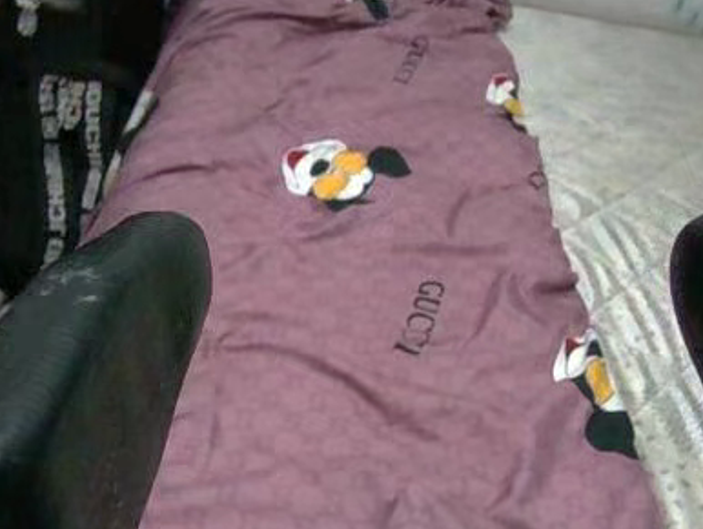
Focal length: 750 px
How far into the scene is the surface at (275, 117), counting from the camera in mm? Return JSON.
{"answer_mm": 829}
How far into the scene is the surface at (64, 141), counting from the camera in mm? Return JSON.
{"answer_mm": 1056}
How far into the scene is the surface at (112, 300), counting from the camera in mm? Return JSON.
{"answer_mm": 74}
How far into the scene is the surface at (308, 276), counting from the camera in mm? Return JSON.
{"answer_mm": 636}
How far into the scene is the surface at (383, 294), counting from the camera in mm? Return JSON.
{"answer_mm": 632}
How far into the scene is the surface at (86, 338), counting from the camera in mm? Return JSON.
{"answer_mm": 69}
Can you tell how far the surface at (70, 272) is from the camera in mm? Return JSON.
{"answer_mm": 78}
